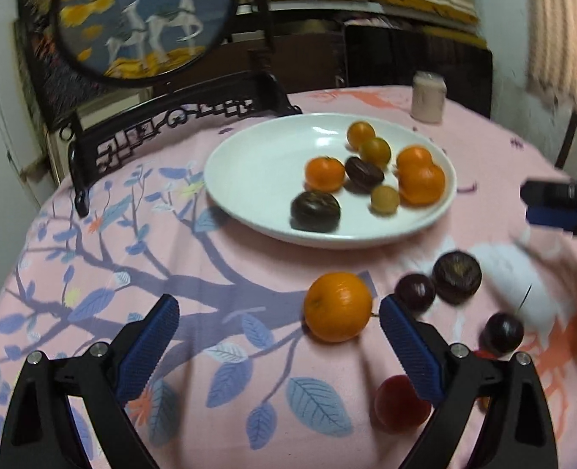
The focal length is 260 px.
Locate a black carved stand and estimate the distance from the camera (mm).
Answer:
[81,166], 285 mm

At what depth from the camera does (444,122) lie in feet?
1.304

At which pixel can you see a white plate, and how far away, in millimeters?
(261, 165), 293 millimeters

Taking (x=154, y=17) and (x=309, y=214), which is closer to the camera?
(x=309, y=214)

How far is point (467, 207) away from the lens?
22.7cm

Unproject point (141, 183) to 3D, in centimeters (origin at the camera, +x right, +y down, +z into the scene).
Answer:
(-19.4, -6.6, 30.1)

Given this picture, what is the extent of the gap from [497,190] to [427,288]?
22.0 centimetres

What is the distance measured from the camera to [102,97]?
0.827 metres

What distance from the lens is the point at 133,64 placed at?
0.268 m

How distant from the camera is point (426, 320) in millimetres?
150

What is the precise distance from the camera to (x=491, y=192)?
24.0cm

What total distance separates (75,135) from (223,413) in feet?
1.315

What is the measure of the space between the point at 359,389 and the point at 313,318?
2.02 inches

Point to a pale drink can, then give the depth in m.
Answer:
(427, 97), 0.363 m

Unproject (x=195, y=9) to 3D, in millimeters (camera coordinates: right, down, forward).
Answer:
(-141, -348, 271)

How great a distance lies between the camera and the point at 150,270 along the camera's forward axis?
0.197 meters

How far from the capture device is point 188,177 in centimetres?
30.3

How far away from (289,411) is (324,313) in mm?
60

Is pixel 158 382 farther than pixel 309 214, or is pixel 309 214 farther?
pixel 309 214

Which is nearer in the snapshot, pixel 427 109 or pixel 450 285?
pixel 450 285
